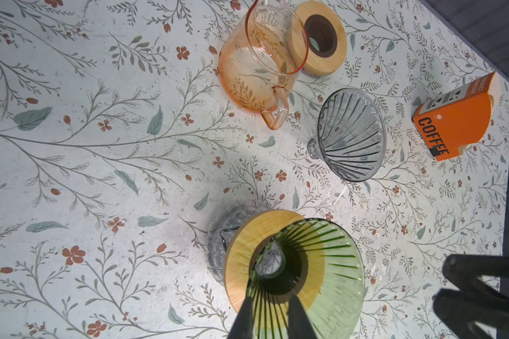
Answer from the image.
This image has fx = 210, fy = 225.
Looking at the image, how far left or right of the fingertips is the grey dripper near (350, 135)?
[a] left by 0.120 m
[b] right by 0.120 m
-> [b] right by 0.120 m
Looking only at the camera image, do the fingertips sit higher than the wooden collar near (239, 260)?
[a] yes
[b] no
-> [b] no
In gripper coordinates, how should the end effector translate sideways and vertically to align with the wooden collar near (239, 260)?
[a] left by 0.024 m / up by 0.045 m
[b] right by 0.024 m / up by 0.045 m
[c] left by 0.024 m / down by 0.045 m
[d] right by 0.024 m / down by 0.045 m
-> [c] left by 0.024 m / down by 0.045 m
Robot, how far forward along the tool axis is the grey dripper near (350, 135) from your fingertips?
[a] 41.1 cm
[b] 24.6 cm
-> [b] 24.6 cm
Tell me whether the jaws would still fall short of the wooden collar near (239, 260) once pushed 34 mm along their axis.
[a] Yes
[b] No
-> [a] Yes
